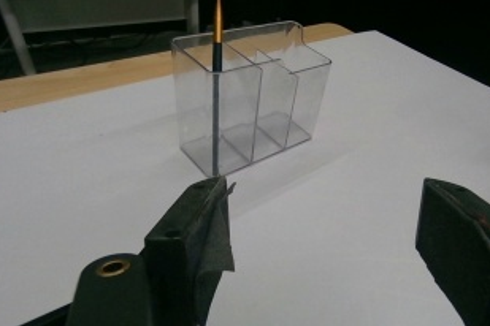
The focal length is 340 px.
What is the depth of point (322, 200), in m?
0.304
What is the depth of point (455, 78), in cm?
54.6
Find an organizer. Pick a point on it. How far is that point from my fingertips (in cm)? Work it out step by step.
Where the fingertips would meet: at (321, 206), depth ≈ 11.2 cm
Organizer: at (246, 105), depth ≈ 26.6 cm
Ahead = object depth - fingertip depth = 26.6 - 11.2 = 15.4 cm
Right of the fingertips ≈ -4.3 cm
Down from the fingertips ≈ -6.9 cm
Straight-line distance = √(ahead² + right² + down²) = √(15.4² + (-4.3)² + (-6.9)²) = 17.4 cm
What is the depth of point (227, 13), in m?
2.169
